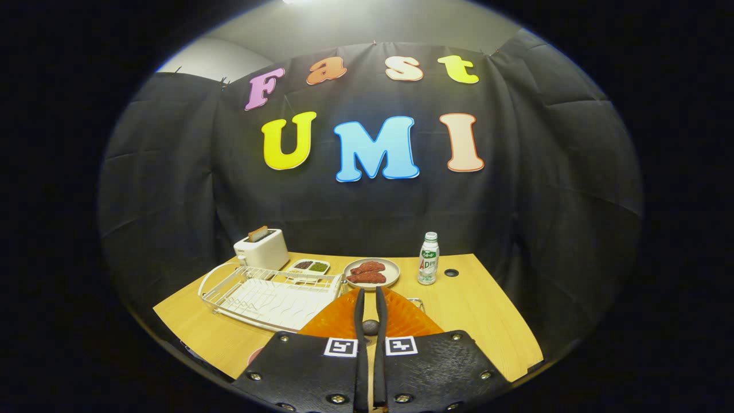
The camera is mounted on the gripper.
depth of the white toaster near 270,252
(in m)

approximately 0.642 meters

